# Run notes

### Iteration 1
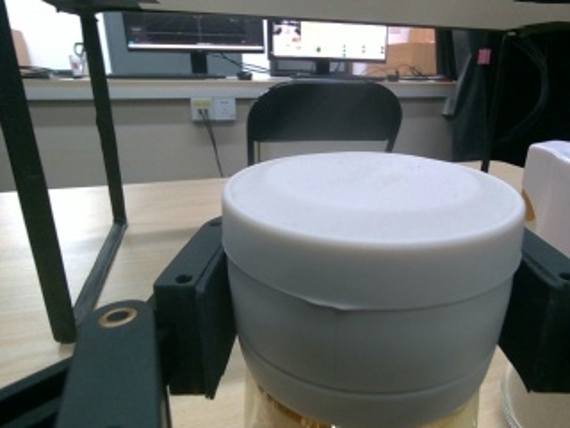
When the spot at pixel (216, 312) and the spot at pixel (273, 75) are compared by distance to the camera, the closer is the spot at pixel (216, 312).
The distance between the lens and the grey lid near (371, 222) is 0.061 metres.
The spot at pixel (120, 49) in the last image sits 1.843 metres from the camera.

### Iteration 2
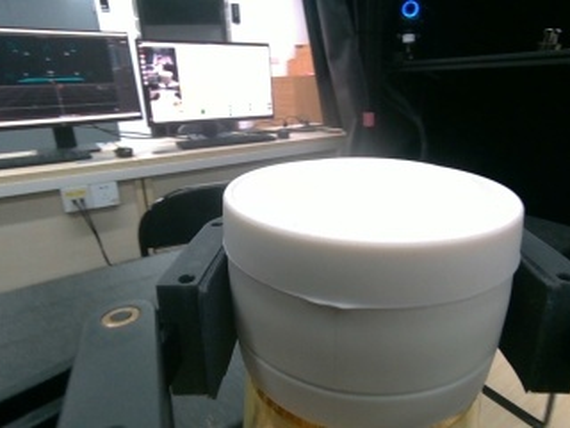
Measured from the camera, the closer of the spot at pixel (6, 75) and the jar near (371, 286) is the jar near (371, 286).
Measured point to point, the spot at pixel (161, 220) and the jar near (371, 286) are 0.960 metres apart.
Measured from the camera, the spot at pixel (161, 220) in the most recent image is 0.965 metres away.

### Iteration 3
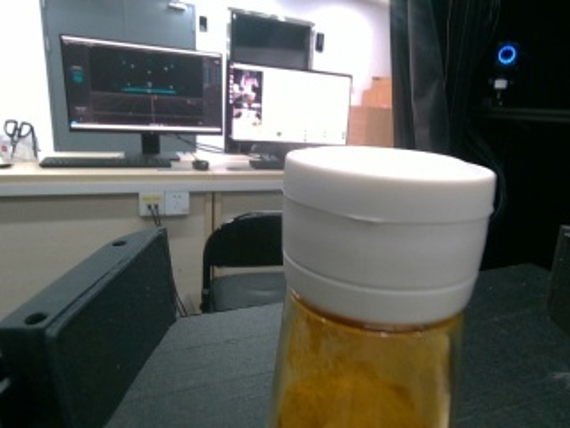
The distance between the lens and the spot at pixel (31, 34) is 2.865 metres.
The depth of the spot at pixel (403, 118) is 1.933 metres.
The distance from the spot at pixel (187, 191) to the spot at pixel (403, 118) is 1.144 metres.
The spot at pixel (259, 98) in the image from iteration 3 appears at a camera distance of 1.753 metres.
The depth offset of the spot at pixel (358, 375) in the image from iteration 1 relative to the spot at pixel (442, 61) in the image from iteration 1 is -1.953 metres.
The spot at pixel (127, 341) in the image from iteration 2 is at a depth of 0.064 metres.
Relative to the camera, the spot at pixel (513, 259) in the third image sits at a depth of 1.455 metres.
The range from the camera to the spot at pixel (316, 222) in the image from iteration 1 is 0.062 metres.
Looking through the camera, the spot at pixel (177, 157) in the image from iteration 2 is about 1.523 metres away.
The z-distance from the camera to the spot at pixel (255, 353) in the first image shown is 0.074 metres.
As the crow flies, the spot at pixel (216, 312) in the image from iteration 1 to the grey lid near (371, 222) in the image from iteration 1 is 0.037 metres.
